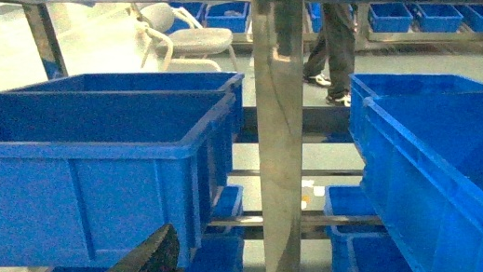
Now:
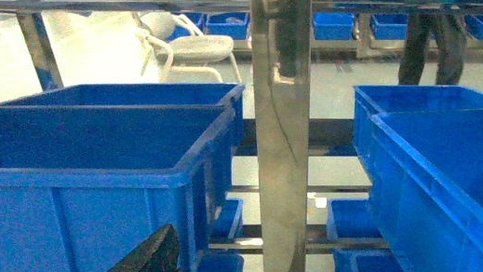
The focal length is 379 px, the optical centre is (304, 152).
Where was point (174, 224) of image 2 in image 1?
[181, 193]
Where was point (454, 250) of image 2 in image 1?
[437, 214]
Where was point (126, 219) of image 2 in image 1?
[136, 189]
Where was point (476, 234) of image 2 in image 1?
[456, 198]
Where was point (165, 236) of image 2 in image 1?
on the gripper
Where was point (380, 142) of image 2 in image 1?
[372, 123]
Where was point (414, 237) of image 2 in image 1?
[403, 207]
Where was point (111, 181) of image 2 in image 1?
[123, 153]
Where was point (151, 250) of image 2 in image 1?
on the gripper
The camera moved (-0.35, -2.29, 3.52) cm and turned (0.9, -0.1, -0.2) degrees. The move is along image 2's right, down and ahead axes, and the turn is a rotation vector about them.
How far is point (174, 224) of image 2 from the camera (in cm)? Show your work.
Same point in image 1: (181, 193)
Lens distortion: small
Corrected for the turn = (181, 193) rotated by (-0.9, 0.1, 0.2) degrees = (181, 199)
Shift in y = 199 − 224 = -25 px
Pixels from centre = 199 − 152 = 47 px
Depth = (focal length × move down − pixels from centre × move ahead) ÷ shift = (379 × (-2.29) − 47 × 3.52) ÷ (-25) = (-867.91 − 165.44) ÷ (-25) = -1033.35 ÷ (-25) = 41.3 cm
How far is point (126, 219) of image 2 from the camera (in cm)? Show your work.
Same point in image 1: (136, 189)
Lens distortion: small
Corrected for the turn = (136, 189) rotated by (-0.9, 0.1, 0.2) degrees = (136, 194)
Shift in y = 194 − 219 = -25 px
Pixels from centre = 194 − 152 = 42 px
Depth = (focal length × move down − pixels from centre × move ahead) ÷ shift = (379 × (-2.29) − 42 × 3.52) ÷ (-25) = (-867.91 − 147.84) ÷ (-25) = -1015.75 ÷ (-25) = 40.6 cm
